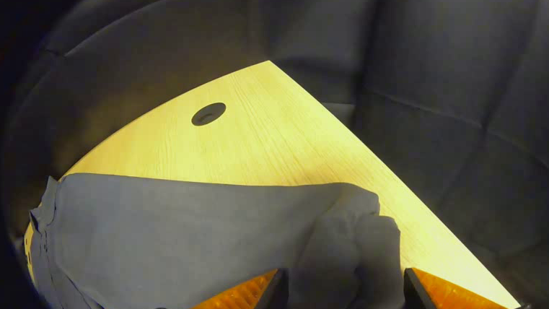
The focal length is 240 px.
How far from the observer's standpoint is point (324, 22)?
0.369 meters

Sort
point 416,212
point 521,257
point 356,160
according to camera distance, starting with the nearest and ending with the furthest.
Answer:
point 416,212 < point 356,160 < point 521,257

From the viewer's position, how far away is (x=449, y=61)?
0.260 metres

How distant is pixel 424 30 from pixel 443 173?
1.027ft

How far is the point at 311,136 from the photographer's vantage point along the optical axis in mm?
233

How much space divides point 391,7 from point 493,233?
564 mm

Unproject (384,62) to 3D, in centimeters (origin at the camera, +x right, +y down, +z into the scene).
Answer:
(18.2, -19.5, 35.3)

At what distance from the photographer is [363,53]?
391 millimetres

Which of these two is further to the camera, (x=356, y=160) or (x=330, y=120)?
(x=330, y=120)

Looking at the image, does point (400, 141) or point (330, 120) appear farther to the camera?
point (400, 141)

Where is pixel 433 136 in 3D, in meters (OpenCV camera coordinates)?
(0.283, -0.044, 0.345)

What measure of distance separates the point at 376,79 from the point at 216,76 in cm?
30.8

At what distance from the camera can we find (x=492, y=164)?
272mm

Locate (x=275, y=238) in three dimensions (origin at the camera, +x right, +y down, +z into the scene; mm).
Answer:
(-1, 70, 162)

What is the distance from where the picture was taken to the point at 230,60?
0.408 meters

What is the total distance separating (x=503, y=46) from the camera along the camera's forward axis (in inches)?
6.93

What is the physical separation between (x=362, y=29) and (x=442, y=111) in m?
0.235

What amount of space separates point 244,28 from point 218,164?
293mm

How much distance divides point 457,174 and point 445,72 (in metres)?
0.226

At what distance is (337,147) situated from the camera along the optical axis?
0.700 ft

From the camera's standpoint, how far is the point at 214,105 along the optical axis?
332 millimetres

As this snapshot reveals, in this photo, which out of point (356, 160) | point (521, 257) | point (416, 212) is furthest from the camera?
point (521, 257)

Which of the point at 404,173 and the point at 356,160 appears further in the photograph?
the point at 404,173
